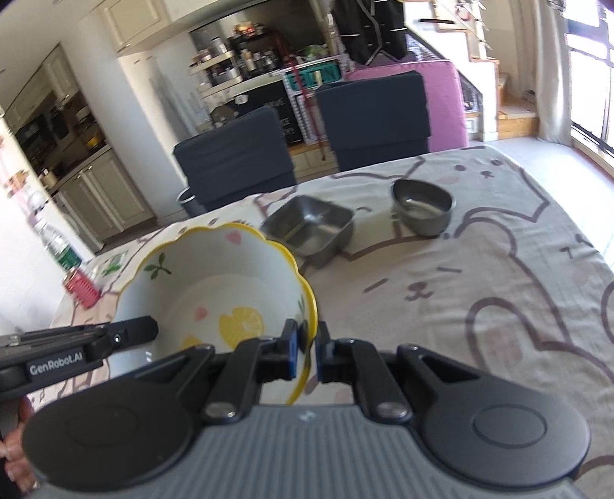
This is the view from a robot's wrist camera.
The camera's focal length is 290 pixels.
the bottle at (61, 248) z distance from camera: 0.525 meters.
distance the bottle at (61, 248) to the red basket at (83, 290): 0.138 meters.
depth to the red basket at (83, 290): 0.518 meters.
measured distance the surface at (498, 324) to the surface at (301, 170): 2.000 meters.
camera depth of the surface at (116, 263): 0.638 meters.
farther from viewpoint the surface at (498, 324) vs the surface at (216, 92): The surface at (216, 92).
